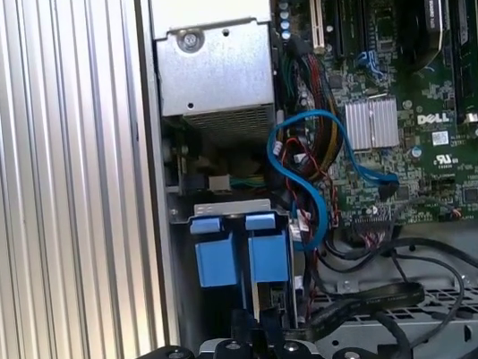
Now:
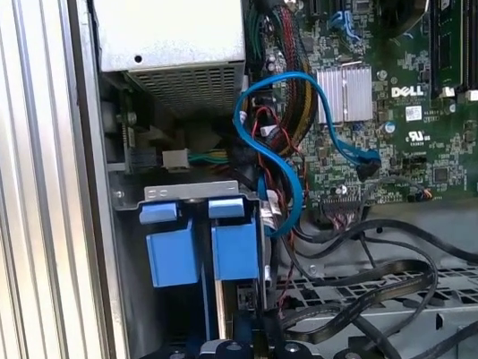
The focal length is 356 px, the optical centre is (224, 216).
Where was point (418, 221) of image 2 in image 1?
[450, 240]
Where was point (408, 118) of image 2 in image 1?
[435, 143]
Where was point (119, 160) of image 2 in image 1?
[174, 184]
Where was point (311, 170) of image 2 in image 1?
[343, 192]
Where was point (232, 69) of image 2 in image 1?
[264, 109]
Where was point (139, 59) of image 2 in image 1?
[191, 106]
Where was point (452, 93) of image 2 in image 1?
[476, 119]
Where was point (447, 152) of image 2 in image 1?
[476, 173]
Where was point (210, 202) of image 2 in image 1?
[247, 217]
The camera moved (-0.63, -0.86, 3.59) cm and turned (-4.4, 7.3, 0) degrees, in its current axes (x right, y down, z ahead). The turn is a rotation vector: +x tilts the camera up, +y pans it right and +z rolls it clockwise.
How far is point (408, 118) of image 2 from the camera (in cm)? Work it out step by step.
Same point in image 1: (435, 143)
Lens distortion: small
Corrected for the turn = (435, 143) rotated by (4.4, -7.3, 0) degrees = (381, 120)
Shift in x = 381 - 408 = -27 px
Pixels from centre = 381 - 224 = 157 px
Depth = (focal length * move right - pixels from centre * move ahead) / shift = (356 * (-0.63) - 157 * 3.59) / (-27) = (-224.28 - 563.63) / (-27) = -787.91 / (-27) = 29.2 cm
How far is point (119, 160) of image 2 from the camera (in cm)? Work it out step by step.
Same point in image 1: (174, 184)
Lens distortion: small
Corrected for the turn = (174, 184) rotated by (4.4, -7.3, 0) degrees = (126, 155)
Shift in x = 126 - 119 = 7 px, too small to triangulate
Depth by eye ~ 17.4 cm
